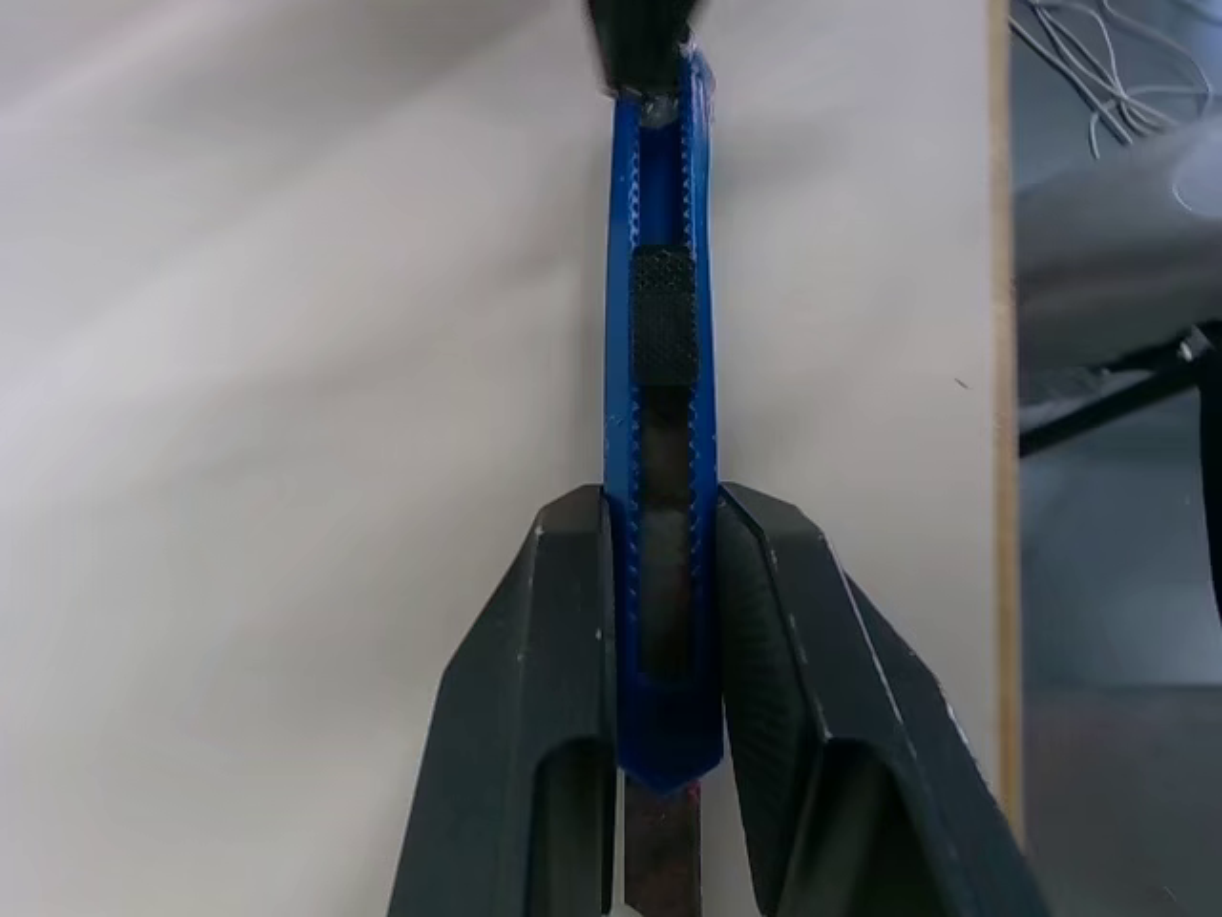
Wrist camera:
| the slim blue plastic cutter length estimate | 9 cm |
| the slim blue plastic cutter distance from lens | 9 cm |
